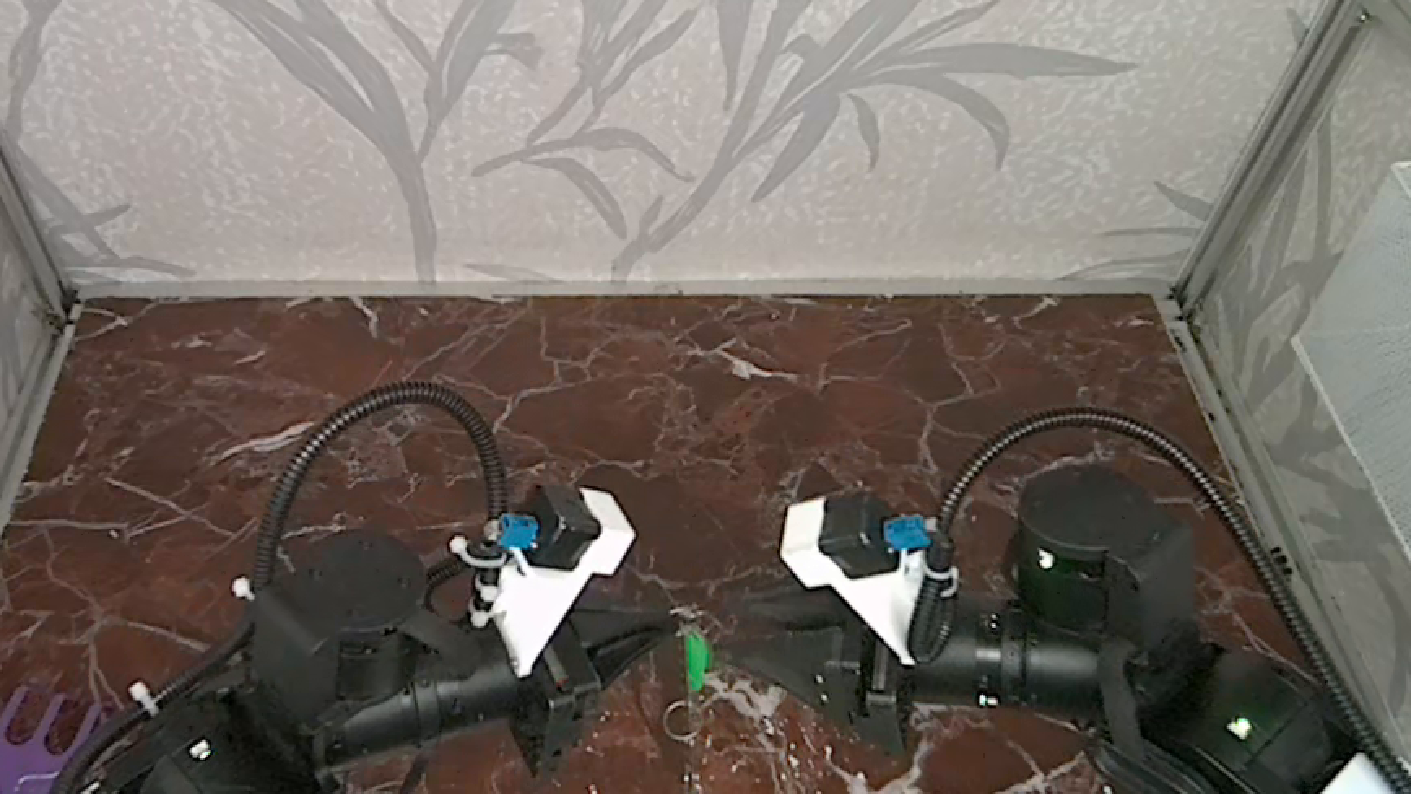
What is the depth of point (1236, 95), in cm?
110.7
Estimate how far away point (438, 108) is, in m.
1.112
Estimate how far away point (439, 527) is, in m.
1.060
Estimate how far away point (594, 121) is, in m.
1.126
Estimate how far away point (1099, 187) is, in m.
1.199
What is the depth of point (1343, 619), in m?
1.061
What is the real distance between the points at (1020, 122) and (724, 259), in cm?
31.4
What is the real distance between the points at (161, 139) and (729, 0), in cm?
54.1
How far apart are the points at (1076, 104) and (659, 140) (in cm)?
39.3
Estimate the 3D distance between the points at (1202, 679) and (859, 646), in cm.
15.0
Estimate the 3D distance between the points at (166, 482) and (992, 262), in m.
0.865
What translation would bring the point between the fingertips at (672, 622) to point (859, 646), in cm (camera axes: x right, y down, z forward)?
8.6, 0.0, -6.6
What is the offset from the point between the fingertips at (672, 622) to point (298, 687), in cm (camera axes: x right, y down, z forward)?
-17.0, 0.0, -14.7
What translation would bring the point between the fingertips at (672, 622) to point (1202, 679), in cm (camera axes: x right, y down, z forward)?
22.6, 0.3, -11.9
